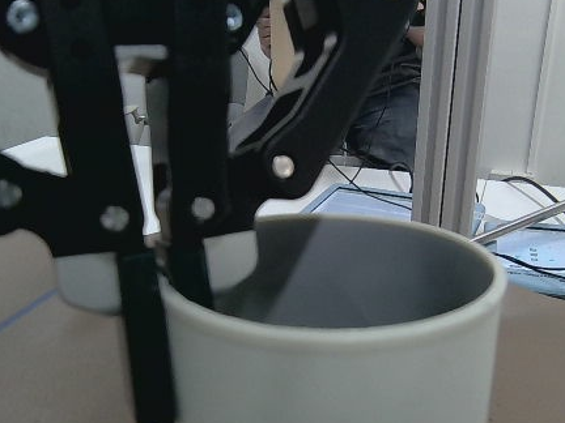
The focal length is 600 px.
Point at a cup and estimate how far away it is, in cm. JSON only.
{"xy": [332, 381], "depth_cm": 11.6}
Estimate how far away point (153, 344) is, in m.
0.130
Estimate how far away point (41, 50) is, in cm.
11.4
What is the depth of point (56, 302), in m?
0.647
